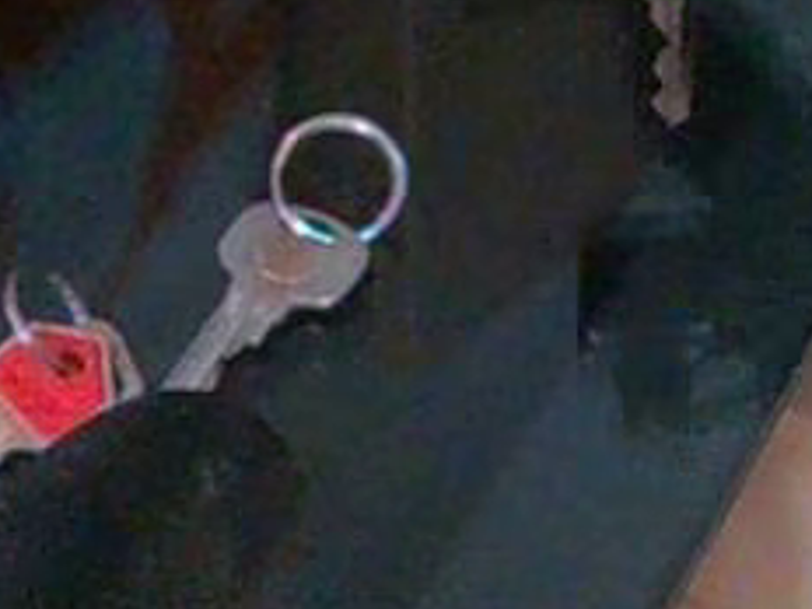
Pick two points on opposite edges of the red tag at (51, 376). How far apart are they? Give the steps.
Physical size ~ 1.9 cm
Opposite edges: (6, 407), (105, 341)
Apparent size = sqrt((105 - 6)**2 + (407 - 341)**2) = 119 px
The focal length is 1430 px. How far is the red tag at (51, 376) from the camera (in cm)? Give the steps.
Distance from the camera = focal length * physical size / apparent size = 1430 * 1.9 / 119 = 22.8 cm
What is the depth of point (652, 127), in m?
0.27
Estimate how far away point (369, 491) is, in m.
0.23
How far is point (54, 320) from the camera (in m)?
0.24
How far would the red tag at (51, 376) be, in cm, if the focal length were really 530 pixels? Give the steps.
Distance from the camera = focal length * physical size / apparent size = 530 * 1.9 / 119 = 8.5 cm
